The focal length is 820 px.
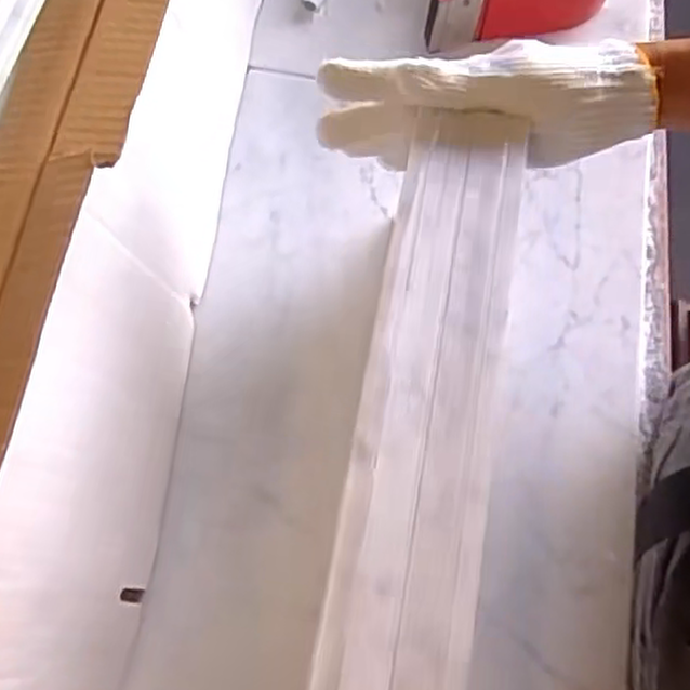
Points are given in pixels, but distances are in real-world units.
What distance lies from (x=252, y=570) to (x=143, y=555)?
64mm

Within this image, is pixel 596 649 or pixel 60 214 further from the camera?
pixel 596 649

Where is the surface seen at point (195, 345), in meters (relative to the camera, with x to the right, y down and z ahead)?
(-0.102, -0.003, 0.559)

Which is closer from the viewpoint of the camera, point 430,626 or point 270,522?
point 430,626

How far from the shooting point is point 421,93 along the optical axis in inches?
16.37

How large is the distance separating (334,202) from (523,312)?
0.509 feet

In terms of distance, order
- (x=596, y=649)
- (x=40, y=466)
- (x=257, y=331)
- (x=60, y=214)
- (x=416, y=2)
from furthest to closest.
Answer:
(x=416, y=2) > (x=257, y=331) > (x=596, y=649) > (x=40, y=466) > (x=60, y=214)

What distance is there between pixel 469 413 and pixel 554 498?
0.163m

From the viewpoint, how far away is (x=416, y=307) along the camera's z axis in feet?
1.317

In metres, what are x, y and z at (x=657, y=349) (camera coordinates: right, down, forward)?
(0.211, -0.001, 0.570)

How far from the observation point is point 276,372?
0.552 metres

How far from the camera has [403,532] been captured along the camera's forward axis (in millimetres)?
369

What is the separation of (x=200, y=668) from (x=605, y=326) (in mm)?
323

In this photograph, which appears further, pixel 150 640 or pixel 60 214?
pixel 150 640

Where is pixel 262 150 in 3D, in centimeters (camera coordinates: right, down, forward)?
(-6.4, -15.0, 60.6)

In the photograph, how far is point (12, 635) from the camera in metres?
0.393

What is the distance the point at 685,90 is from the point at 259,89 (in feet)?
1.090

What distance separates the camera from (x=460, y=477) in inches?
14.83

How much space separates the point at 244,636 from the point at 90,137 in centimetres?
29.4

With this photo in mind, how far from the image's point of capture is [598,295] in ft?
1.860

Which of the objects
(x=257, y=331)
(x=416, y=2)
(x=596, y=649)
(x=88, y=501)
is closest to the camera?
(x=88, y=501)

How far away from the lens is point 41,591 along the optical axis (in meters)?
0.411

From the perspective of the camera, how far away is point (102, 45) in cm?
40.0
